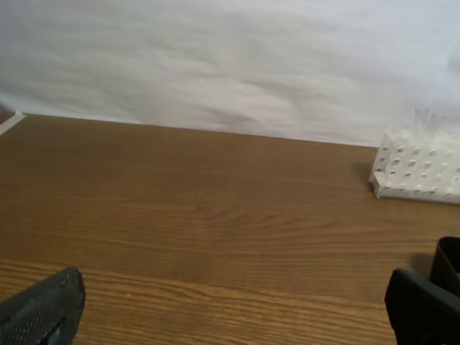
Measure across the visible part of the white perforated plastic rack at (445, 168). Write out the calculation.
Physical span ≈ 9.6 cm
Edge pixels: (444, 201), (451, 135)
Span in pixels = sqrt((451 - 444)^2 + (201 - 135)^2) = 66 px
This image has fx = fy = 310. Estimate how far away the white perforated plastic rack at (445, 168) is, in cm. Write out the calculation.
Distance = focal length * physical span / span in pixels = 310 * 9.6 / 66 = 45.1 cm
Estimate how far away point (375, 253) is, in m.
0.361
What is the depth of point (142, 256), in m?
0.338
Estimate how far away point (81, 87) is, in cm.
63.6
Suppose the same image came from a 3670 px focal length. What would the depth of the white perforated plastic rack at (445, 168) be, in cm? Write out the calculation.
Distance = focal length * physical span / span in pixels = 3670 * 9.6 / 66 = 533.8 cm
